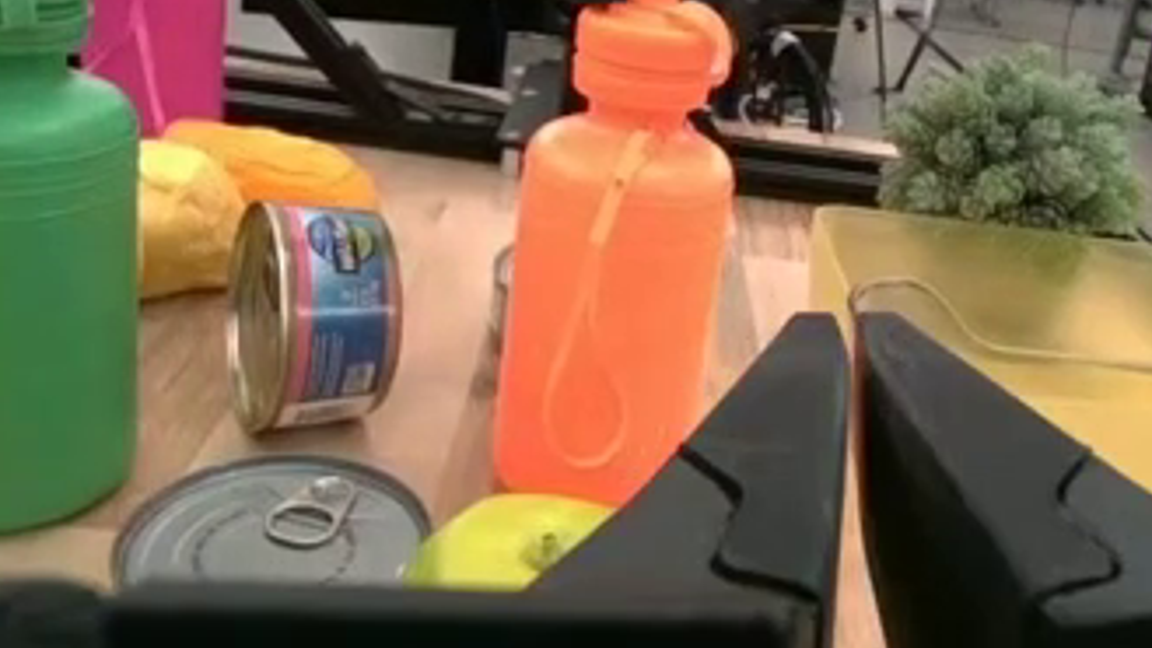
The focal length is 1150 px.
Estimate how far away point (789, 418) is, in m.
0.080
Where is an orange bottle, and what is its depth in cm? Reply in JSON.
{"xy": [618, 243], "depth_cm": 34.4}
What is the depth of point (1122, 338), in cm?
59.3
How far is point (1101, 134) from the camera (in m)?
0.586
